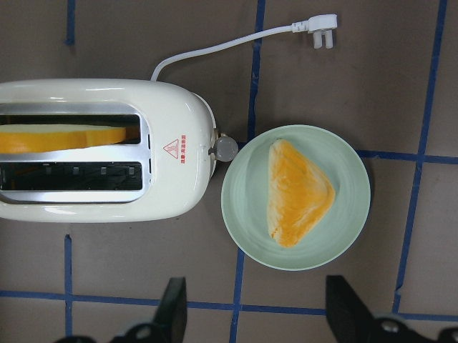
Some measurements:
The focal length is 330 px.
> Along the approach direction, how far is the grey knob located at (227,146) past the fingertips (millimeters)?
160 millimeters
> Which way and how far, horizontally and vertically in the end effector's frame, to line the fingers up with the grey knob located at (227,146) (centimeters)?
1.7 centimeters left, then 6.6 centimeters up
